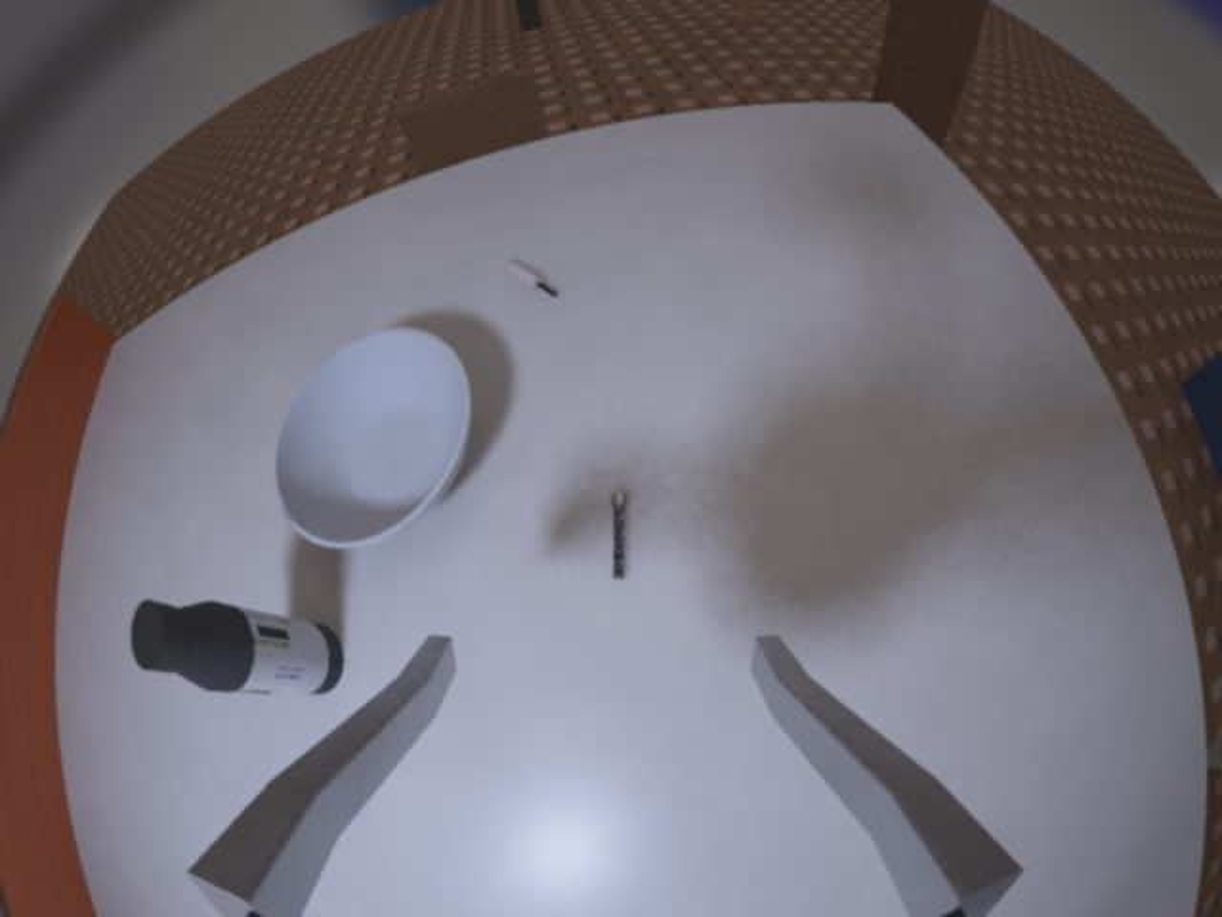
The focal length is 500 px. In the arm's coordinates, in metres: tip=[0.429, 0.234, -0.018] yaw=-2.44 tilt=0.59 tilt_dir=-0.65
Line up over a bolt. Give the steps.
Bolt: at (619, 533)
Spot straight below the gripper: (626, 659)
Offset right in the picture ~ -0.002 m
Offset up in the picture ~ 0.062 m
Picture right, in the arm's axes = (cos(yaw), sin(yaw)) = (cos(-2.44), sin(-2.44)) = (-0.764, -0.645)
Picture up, in the arm's axes = (-sin(yaw), cos(yaw)) = (0.645, -0.764)
Move = offset right * picture right + offset up * picture up = -0.002 * (-0.764, -0.645) + 0.062 * (0.645, -0.764) = (0.042, -0.046) m
Goal = tip + move = (0.429, 0.234) + (0.042, -0.046) = (0.471, 0.188) m
Length of the move = sqrt(0.042**2 + (-0.046)**2) = 0.062 m
Lined up before moving (within 0.02 m)? 0.062 >= 0.02, so no
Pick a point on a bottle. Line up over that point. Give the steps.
Bottle: at (235, 648)
Spot straight below the gripper: (626, 659)
Offset right in the picture ~ -0.162 m
Offset up in the picture ~ -0.011 m (measured in the arm's xy plane; from this camera angle, the point appears above the landing spot)
Picture right, in the arm's axes = (cos(yaw), sin(yaw)) = (cos(-2.44), sin(-2.44)) = (-0.764, -0.645)
Picture up, in the arm's axes = (-sin(yaw), cos(yaw)) = (0.645, -0.764)
Move = offset right * picture right + offset up * picture up = -0.162 * (-0.764, -0.645) + (-0.011) * (0.645, -0.764) = (0.117, 0.113) m
Goal = tip + move = (0.429, 0.234) + (0.117, 0.113) = (0.546, 0.347) m
Length of the move = sqrt(0.117**2 + 0.113**2) = 0.163 m
Lined up before moving (within 0.02 m)? 0.163 >= 0.02, so no
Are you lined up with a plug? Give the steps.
Plug: at (527, 277)
Spot straight below the gripper: (626, 659)
Offset right in the picture ~ -0.062 m
Offset up in the picture ~ 0.237 m
Picture right, in the arm's axes = (cos(yaw), sin(yaw)) = (cos(-2.44), sin(-2.44)) = (-0.764, -0.645)
Picture up, in the arm's axes = (-sin(yaw), cos(yaw)) = (0.645, -0.764)
Move = offset right * picture right + offset up * picture up = -0.062 * (-0.764, -0.645) + 0.237 * (0.645, -0.764) = (0.200, -0.141) m
Goal = tip + move = (0.429, 0.234) + (0.200, -0.141) = (0.629, 0.093) m
Length of the move = sqrt(0.200**2 + (-0.141)**2) = 0.245 m
Lined up (within 0.02 m)? 0.245 >= 0.02, so no
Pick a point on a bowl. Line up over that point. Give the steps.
Bowl: at (373, 438)
Spot straight below the gripper: (626, 659)
Offset right in the picture ~ -0.157 m
Offset up in the picture ~ 0.125 m
Picture right, in the arm's axes = (cos(yaw), sin(yaw)) = (cos(-2.44), sin(-2.44)) = (-0.764, -0.645)
Picture up, in the arm's axes = (-sin(yaw), cos(yaw)) = (0.645, -0.764)
Move = offset right * picture right + offset up * picture up = -0.157 * (-0.764, -0.645) + 0.125 * (0.645, -0.764) = (0.201, 0.006) m
Goal = tip + move = (0.429, 0.234) + (0.201, 0.006) = (0.630, 0.240) m
Length of the move = sqrt(0.201**2 + 0.006**2) = 0.201 m
Lined up before moving (within 0.02 m)? 0.201 >= 0.02, so no
